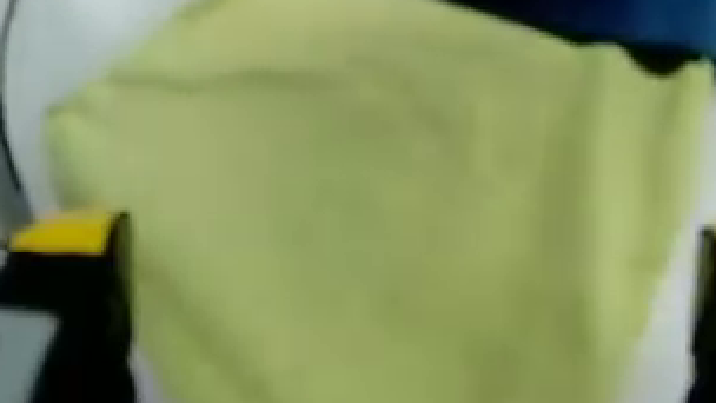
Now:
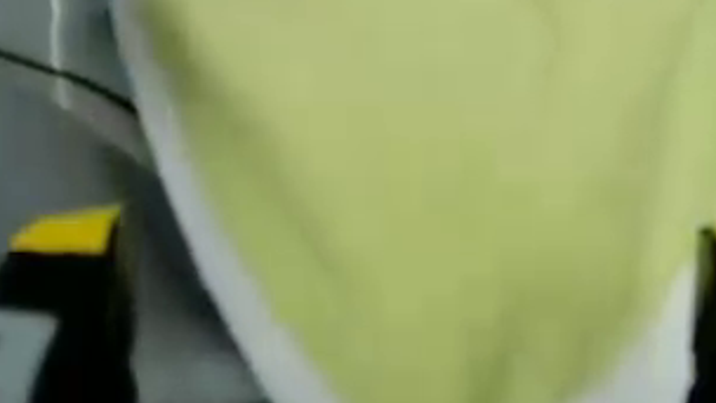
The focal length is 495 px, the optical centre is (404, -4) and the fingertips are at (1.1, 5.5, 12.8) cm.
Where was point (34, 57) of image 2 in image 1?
out of view
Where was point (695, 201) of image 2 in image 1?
[627, 274]
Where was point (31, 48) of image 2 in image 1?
out of view
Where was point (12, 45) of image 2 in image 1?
out of view
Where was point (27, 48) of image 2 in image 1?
out of view
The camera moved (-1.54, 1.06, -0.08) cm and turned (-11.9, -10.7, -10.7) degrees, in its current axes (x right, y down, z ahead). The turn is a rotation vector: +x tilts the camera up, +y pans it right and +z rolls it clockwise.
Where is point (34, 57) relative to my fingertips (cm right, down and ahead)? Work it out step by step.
Same point in image 1: out of view, so can't triangulate
Depth ≈ 23.4 cm
Right of the camera ≈ -22.1 cm
Down from the camera ≈ 3.7 cm
Offset = (right, down, depth) − fingertips = (-22.1, 3.7, 23.4) − (1.1, 5.5, 12.8) = (-23.2, -1.8, 10.6) cm
Would closing now pinch that exact spot? no
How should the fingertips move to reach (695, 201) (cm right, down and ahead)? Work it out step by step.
Same point in image 1: (627, 274)
Lens distortion: too large to triangulate
Depth ≈ 14.4 cm
Right of the camera ≈ 10.4 cm
Down from the camera ≈ 7.4 cm
Offset = (right, down, depth) − fingertips = (10.4, 7.4, 14.4) − (1.1, 5.5, 12.8) = (9.3, 1.9, 1.6) cm
Would closing now pinch that exact spot? no
